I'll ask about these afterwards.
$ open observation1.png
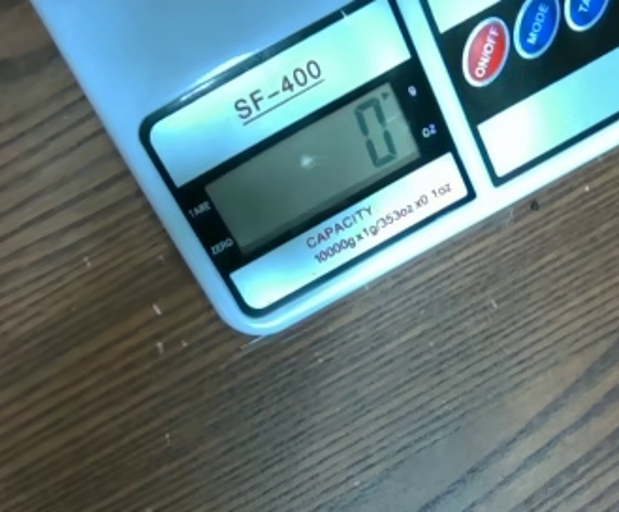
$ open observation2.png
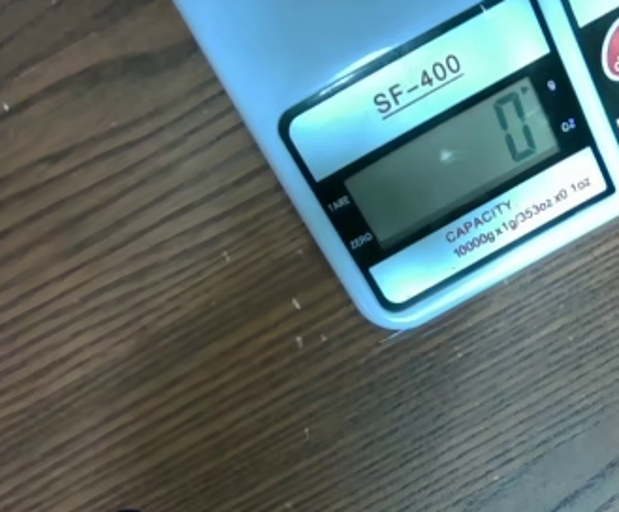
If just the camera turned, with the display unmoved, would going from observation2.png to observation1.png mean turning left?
No.
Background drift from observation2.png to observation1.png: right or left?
Left.
